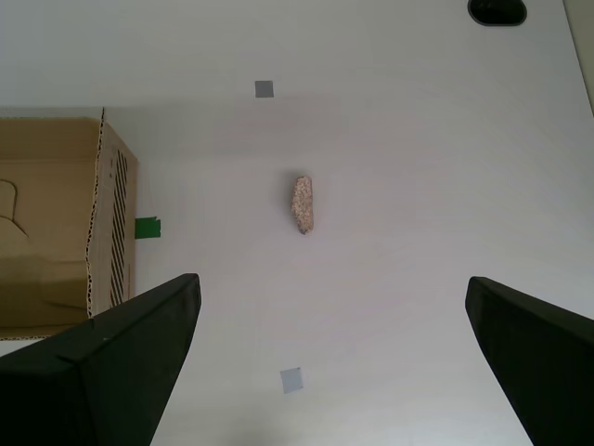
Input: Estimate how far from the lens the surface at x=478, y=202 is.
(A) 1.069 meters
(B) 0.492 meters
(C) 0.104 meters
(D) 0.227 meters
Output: (B)
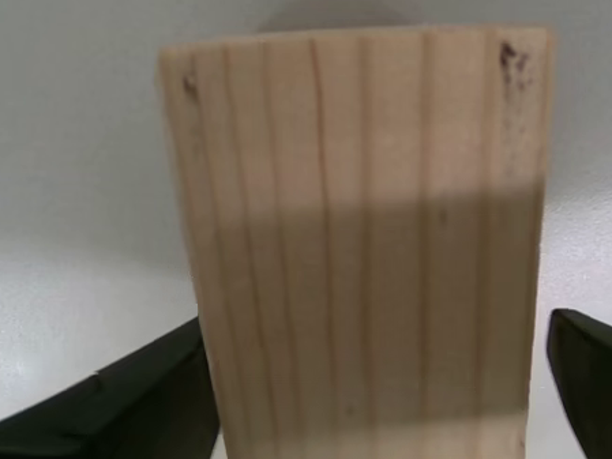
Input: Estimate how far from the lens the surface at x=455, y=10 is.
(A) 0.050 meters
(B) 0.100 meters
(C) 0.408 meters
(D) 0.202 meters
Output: (B)
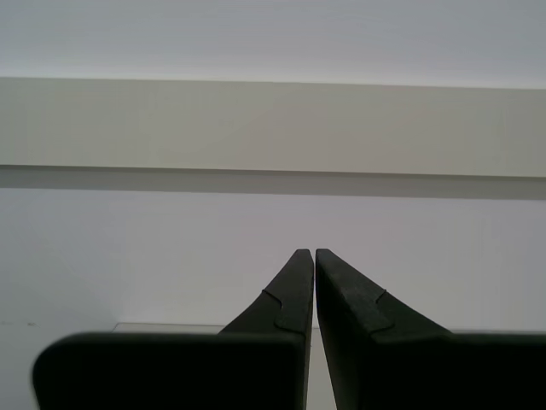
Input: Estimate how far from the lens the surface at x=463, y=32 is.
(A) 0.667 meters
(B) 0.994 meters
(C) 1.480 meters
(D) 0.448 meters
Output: (D)
